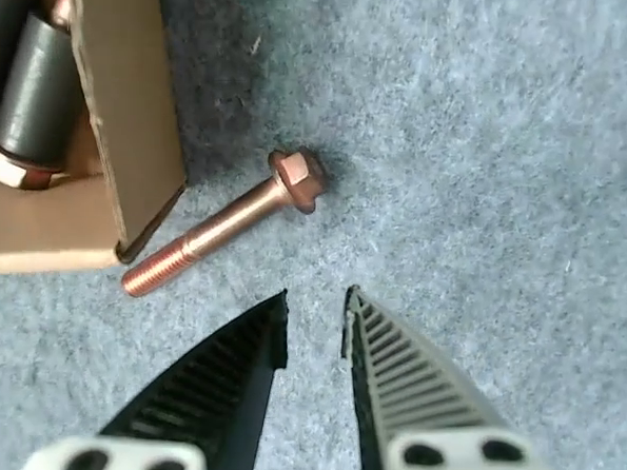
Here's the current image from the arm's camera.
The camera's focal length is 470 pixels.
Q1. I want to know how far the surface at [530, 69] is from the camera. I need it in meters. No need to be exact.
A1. 0.13

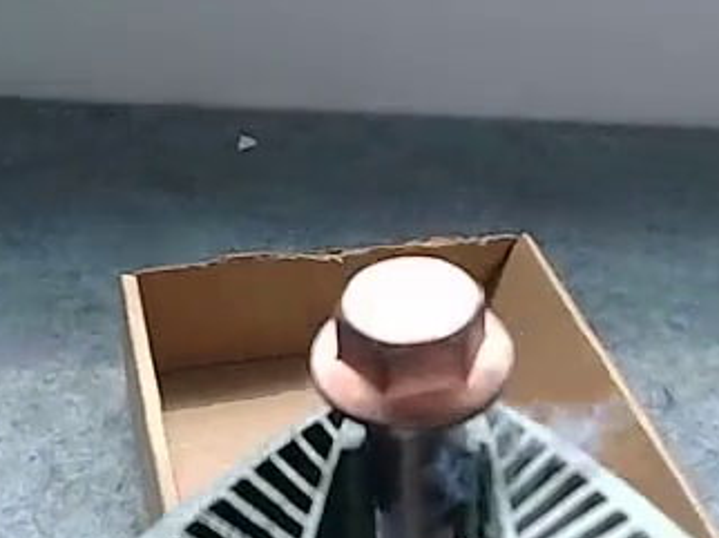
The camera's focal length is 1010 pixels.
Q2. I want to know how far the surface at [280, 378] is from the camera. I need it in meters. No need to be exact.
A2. 0.38

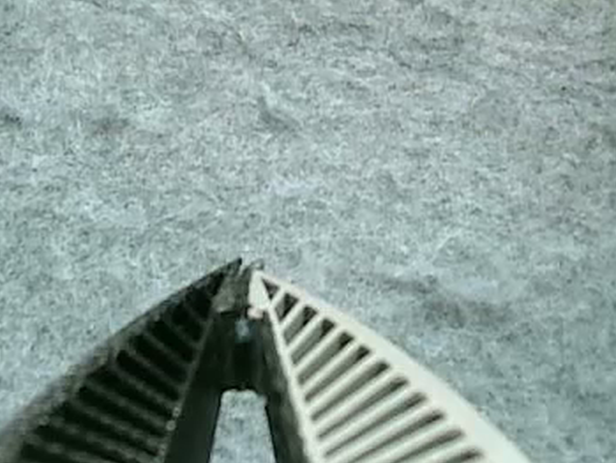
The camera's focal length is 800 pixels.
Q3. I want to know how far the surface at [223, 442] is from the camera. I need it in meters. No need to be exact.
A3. 0.16

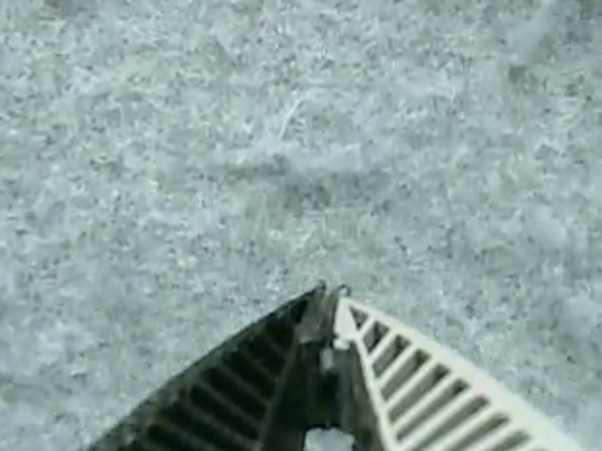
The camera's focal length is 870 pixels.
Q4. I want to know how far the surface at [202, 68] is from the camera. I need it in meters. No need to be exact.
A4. 0.16

